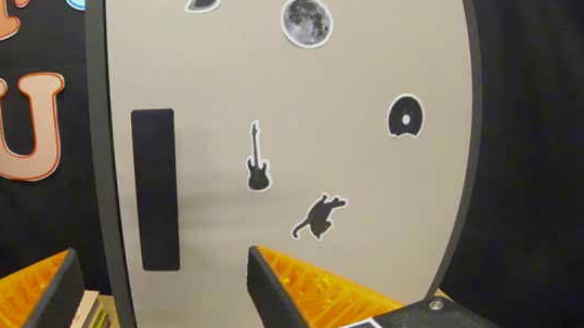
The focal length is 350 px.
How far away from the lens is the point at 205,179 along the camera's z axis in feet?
0.940

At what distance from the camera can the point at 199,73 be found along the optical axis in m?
0.260

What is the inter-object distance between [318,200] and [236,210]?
0.243 ft

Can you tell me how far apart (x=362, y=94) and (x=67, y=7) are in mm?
563

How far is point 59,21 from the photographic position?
0.496 meters

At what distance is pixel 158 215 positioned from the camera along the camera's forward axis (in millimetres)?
283

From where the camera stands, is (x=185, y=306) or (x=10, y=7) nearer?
(x=185, y=306)

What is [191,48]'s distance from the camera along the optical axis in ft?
0.828

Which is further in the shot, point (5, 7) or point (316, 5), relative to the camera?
point (5, 7)

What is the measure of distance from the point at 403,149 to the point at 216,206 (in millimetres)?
185

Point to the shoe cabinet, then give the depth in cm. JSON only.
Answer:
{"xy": [292, 61], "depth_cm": 27.9}

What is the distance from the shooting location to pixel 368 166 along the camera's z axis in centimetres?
32.9

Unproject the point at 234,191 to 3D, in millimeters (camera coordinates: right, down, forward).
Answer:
(-47, 26, 297)

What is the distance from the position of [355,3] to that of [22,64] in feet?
1.989

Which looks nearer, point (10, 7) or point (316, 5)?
point (316, 5)

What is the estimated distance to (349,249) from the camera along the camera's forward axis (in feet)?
1.158

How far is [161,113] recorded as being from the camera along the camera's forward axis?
0.852 ft

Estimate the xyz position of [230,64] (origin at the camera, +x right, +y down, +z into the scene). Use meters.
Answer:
(-0.046, -0.089, 0.265)
